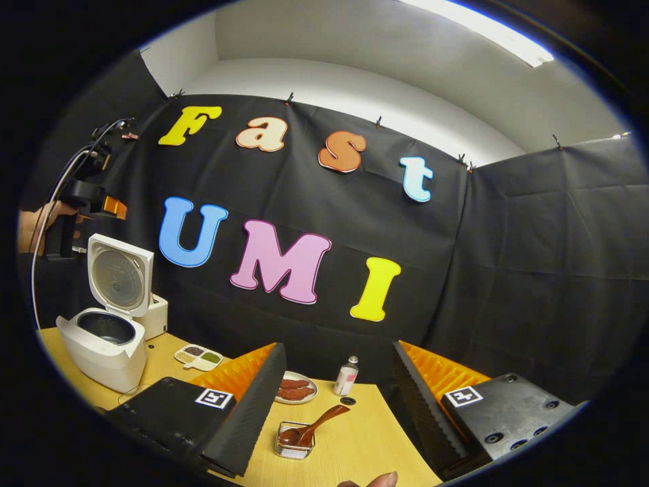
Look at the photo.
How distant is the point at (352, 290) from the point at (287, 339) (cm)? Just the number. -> 35
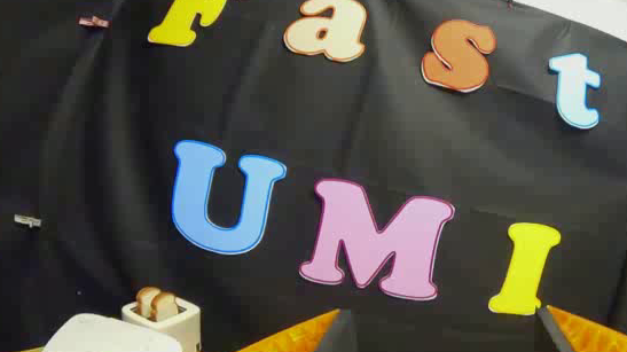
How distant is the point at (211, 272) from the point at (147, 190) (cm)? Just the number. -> 31
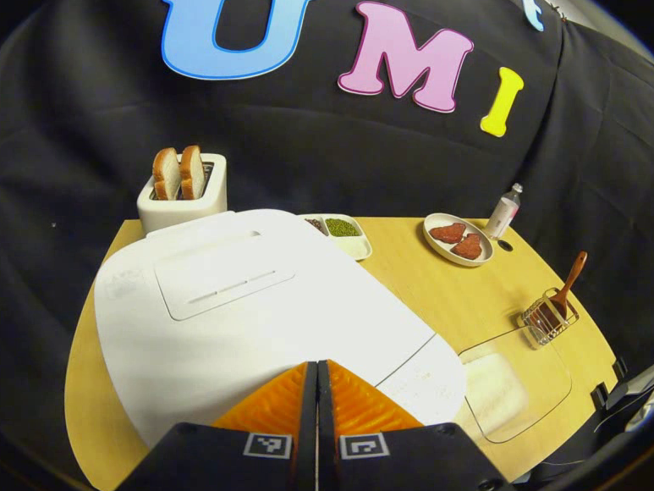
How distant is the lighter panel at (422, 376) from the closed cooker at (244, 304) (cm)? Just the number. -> 14
